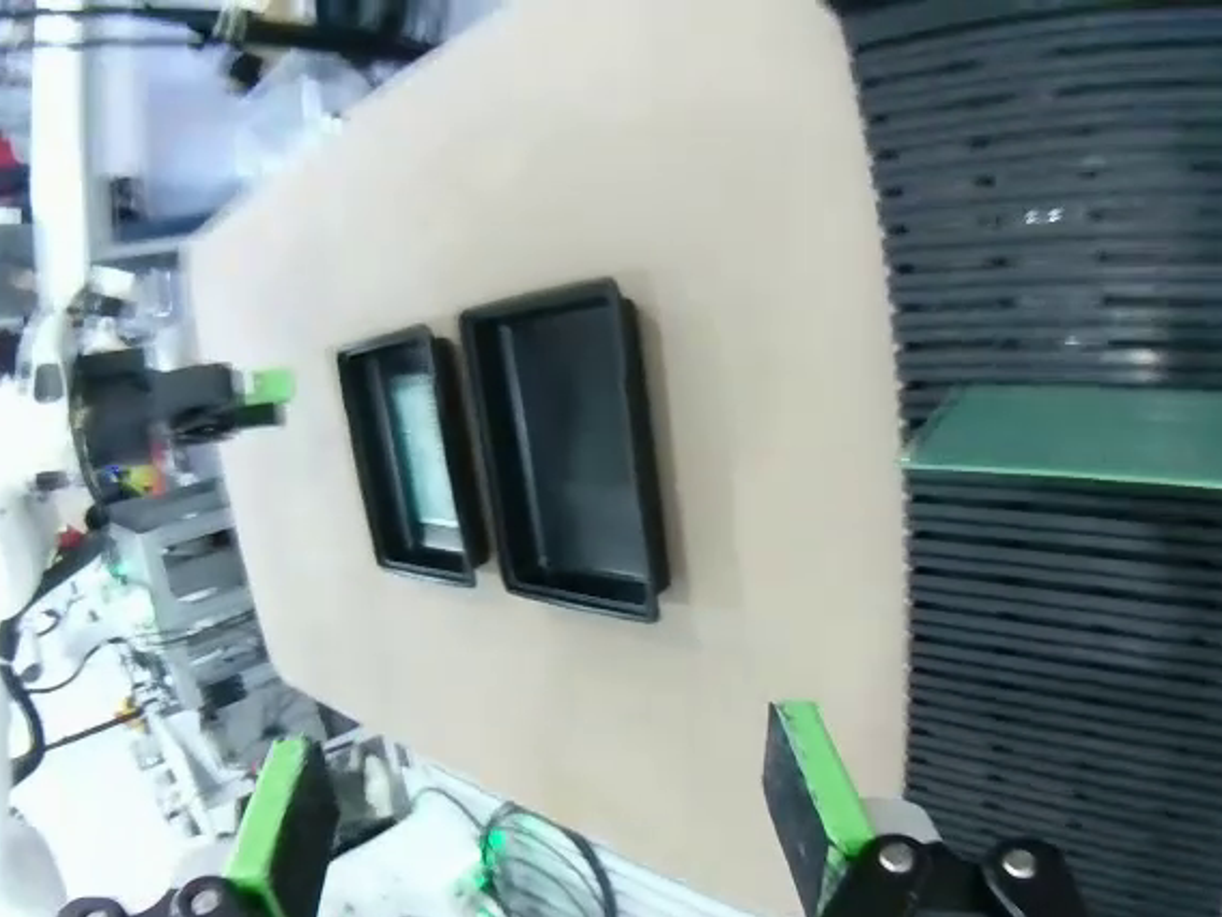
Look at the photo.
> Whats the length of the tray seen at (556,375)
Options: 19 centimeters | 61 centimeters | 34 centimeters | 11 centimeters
19 centimeters
